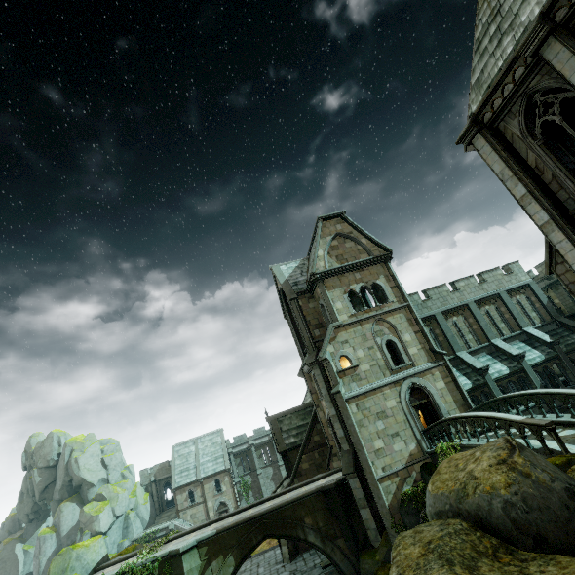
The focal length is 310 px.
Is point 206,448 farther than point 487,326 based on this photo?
Yes

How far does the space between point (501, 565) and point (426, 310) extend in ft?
73.4

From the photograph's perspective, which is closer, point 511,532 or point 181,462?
point 511,532

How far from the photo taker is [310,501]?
1878 centimetres

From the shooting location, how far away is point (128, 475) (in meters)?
47.8

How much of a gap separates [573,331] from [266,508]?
26.5 m

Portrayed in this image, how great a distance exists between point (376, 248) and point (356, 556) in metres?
20.0

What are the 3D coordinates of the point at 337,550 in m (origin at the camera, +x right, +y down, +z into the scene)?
(2.90, 15.21, 17.73)

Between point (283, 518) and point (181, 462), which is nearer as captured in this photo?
point (283, 518)

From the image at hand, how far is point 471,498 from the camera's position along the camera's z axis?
18.1 feet

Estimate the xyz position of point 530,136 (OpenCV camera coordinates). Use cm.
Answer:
(892, -552, 1180)

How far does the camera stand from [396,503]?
1705 cm

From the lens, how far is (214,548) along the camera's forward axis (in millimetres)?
17363

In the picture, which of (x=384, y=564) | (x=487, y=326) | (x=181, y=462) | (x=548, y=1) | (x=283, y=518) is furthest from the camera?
(x=181, y=462)

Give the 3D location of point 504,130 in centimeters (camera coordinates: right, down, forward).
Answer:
(852, -617, 1261)

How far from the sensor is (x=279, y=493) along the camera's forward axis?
21.6 metres

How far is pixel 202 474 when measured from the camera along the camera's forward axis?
46141 mm

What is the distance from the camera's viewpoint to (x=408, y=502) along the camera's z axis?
16482mm

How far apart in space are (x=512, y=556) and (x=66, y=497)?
5960 centimetres

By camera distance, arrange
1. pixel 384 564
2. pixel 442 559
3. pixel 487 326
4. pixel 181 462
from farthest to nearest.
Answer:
pixel 181 462 → pixel 487 326 → pixel 384 564 → pixel 442 559

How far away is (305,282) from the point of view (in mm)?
25981

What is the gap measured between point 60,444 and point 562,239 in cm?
6654

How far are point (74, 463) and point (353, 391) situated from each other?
159 feet
